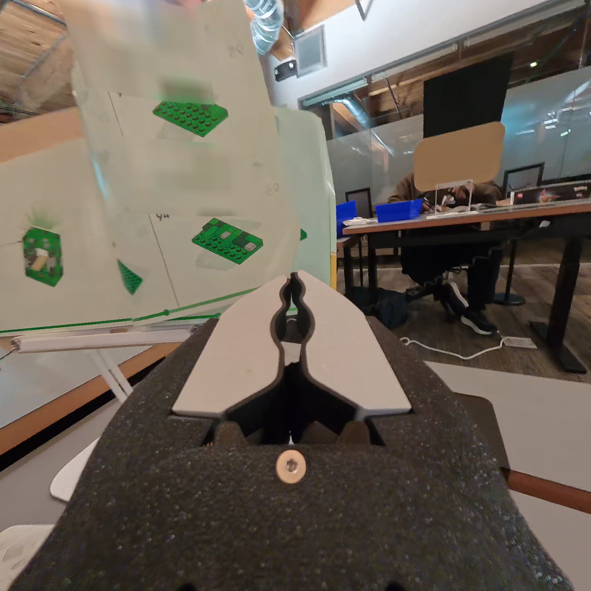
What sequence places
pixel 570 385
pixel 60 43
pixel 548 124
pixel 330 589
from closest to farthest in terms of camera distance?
1. pixel 330 589
2. pixel 570 385
3. pixel 548 124
4. pixel 60 43

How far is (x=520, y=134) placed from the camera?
2.64 meters

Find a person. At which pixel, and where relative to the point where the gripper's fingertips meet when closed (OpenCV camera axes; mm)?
(446, 254), offset (823, -215, 1204)

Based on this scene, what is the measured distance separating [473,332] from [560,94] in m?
2.69

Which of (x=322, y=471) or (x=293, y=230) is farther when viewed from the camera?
(x=293, y=230)

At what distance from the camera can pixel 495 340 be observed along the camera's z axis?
1.63m

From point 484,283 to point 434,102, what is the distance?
1.16m

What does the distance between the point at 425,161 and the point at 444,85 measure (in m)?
0.28

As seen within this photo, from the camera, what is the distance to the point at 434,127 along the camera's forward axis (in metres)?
1.12

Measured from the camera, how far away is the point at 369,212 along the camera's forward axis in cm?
238.6

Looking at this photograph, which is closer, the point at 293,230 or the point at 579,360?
the point at 293,230

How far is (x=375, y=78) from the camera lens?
301.0 centimetres

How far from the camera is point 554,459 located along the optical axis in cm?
23.1

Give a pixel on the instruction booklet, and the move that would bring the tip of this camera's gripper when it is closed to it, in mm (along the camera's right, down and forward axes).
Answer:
[48, 256], offset (-239, -28, 97)

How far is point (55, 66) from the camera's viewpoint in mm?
3335

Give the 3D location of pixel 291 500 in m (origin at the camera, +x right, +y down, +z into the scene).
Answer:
(-0.001, 0.037, 0.045)

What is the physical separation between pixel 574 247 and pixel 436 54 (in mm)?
2783

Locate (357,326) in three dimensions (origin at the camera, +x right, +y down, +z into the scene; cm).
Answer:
(2.3, 1.1, 9.1)

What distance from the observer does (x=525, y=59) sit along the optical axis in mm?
2540
